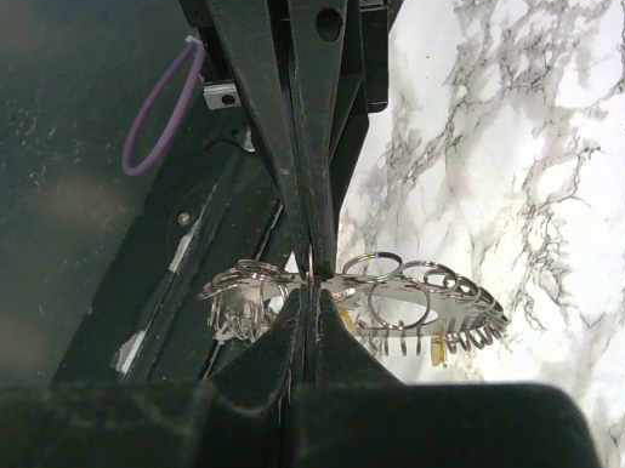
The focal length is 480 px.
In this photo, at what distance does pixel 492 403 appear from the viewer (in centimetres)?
3.3

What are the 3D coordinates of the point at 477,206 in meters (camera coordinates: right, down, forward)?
(0.145, -0.024, 0.411)

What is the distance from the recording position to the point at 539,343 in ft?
1.21

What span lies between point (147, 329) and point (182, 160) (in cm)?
16.3

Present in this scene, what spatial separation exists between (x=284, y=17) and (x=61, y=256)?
40.0 cm

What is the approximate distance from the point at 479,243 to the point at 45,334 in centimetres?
39.6

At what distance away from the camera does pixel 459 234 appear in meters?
0.41

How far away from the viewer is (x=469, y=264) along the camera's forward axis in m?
0.40

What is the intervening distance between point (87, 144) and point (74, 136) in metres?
0.02

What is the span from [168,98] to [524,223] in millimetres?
368

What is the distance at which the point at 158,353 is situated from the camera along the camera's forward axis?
0.42m

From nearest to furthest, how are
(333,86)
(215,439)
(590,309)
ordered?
(215,439)
(333,86)
(590,309)

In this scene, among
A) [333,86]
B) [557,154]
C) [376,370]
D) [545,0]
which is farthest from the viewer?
[545,0]

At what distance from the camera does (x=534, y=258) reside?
1.278 feet

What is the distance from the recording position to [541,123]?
1.394ft

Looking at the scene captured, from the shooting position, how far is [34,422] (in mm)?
33

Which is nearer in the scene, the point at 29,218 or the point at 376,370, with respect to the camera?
the point at 376,370

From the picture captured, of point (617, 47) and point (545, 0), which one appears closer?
point (617, 47)

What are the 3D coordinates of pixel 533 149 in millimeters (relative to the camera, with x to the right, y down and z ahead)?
(198, -76, 419)

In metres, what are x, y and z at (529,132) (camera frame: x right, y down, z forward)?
(0.198, -0.092, 0.424)

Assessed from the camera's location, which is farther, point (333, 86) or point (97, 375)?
point (97, 375)

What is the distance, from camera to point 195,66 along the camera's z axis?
0.50m
